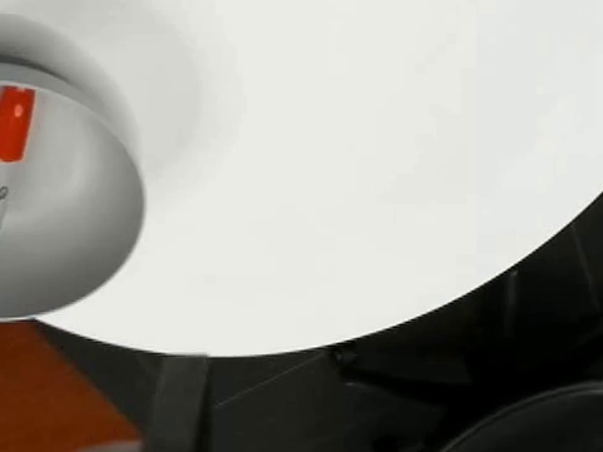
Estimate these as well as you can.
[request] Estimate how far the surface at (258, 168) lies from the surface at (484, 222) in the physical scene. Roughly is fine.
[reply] about 19 centimeters
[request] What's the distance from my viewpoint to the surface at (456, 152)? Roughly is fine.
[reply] about 67 centimeters
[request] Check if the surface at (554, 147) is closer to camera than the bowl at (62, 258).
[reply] no
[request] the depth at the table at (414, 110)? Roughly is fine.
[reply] about 64 centimeters
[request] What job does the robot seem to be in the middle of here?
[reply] Possibly moving a marker into or out of a bowl
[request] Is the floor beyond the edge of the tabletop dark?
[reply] Yes, it's dark.
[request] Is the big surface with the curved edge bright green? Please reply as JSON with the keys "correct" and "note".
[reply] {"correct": false, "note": "The big surface with the curved edge is white, not green."}
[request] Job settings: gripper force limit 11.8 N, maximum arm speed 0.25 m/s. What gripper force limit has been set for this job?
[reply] The gripper force limit is set to 11.8 N.
